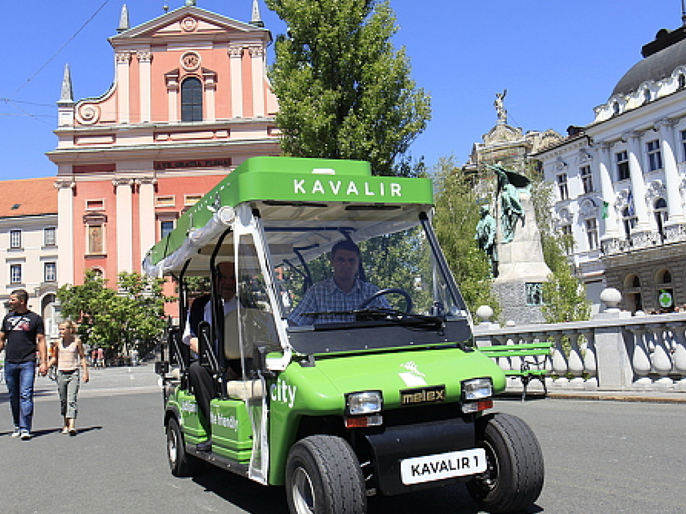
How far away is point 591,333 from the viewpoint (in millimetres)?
12618

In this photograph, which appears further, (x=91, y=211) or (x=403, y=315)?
(x=91, y=211)

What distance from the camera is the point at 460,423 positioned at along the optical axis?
4365 millimetres

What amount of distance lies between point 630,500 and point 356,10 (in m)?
20.4

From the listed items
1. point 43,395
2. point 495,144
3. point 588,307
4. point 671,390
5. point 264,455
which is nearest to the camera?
point 264,455

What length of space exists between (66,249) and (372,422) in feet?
153

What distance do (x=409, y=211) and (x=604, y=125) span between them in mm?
46826

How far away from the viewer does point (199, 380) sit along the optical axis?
6.04m

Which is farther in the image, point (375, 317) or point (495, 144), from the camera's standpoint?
point (495, 144)

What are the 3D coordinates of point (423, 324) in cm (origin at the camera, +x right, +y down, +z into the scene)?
(53, 45, 494)

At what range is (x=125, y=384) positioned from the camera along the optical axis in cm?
2620

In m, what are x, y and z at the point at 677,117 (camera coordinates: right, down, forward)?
(19.36, -8.08, 42.94)

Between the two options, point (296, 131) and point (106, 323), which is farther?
point (106, 323)

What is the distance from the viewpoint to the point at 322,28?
73.6 ft

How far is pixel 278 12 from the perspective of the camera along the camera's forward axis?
76.7 feet

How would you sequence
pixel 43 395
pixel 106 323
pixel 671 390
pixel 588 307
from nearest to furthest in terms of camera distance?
1. pixel 671 390
2. pixel 588 307
3. pixel 43 395
4. pixel 106 323

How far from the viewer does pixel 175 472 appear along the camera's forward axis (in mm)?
6800

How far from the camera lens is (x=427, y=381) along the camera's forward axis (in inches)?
169

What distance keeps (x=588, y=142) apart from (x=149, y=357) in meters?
31.9

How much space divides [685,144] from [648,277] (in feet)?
26.4

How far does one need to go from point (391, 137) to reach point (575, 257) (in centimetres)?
3309

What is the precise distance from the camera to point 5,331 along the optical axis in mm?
10160

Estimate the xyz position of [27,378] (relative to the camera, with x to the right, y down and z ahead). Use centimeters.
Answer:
(-422, 163, 1008)
